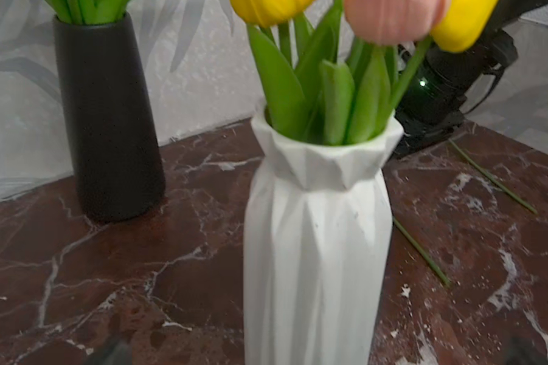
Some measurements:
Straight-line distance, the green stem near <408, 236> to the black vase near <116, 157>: 339 millimetres.
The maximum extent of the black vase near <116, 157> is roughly 205 millimetres.
